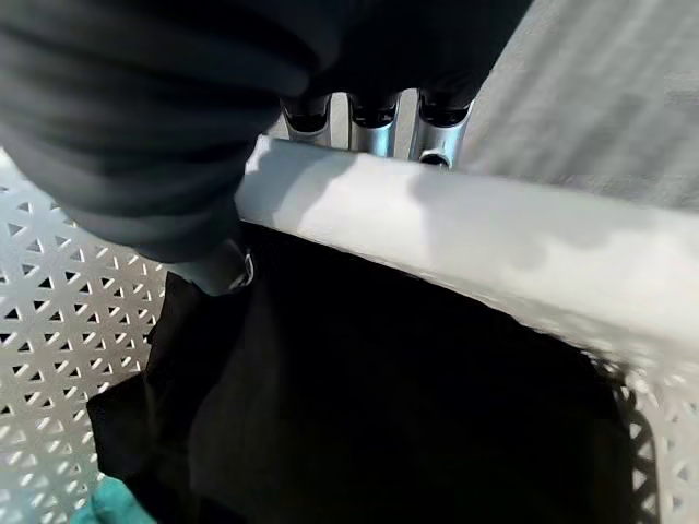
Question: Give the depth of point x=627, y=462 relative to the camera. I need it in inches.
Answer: Close to 4.6 in.

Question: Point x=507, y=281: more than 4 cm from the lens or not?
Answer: yep

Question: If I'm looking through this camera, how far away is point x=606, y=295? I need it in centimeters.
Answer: Roughly 7.4 cm.

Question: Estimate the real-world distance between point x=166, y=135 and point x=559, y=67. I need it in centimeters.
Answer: I get 73.6 cm.

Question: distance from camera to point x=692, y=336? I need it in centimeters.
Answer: It's about 6.9 cm away.

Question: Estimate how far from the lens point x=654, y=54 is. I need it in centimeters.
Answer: Point x=654, y=54 sits about 50.1 cm away.

